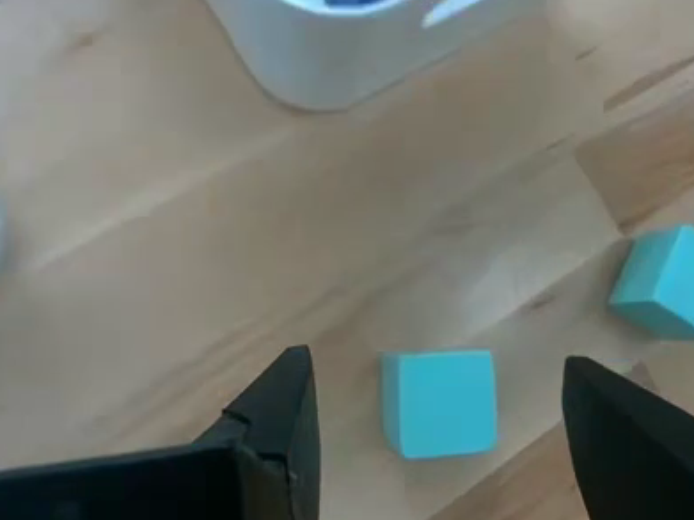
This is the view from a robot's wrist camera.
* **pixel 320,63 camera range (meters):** 0.15
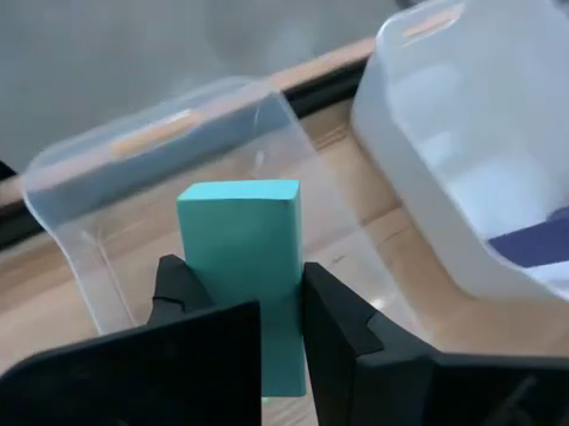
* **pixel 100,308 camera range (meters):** 0.24
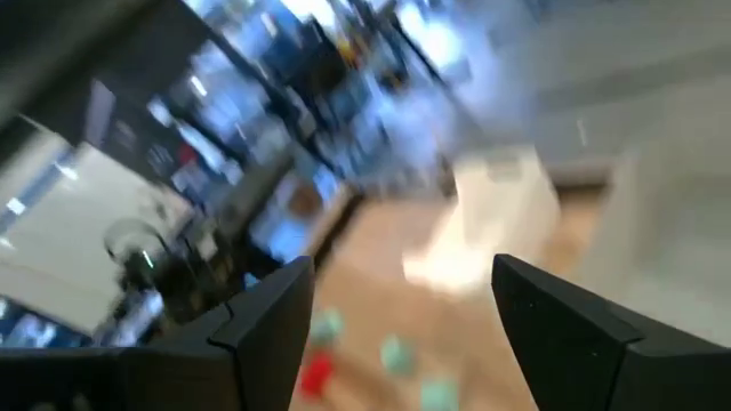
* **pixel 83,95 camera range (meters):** 2.34
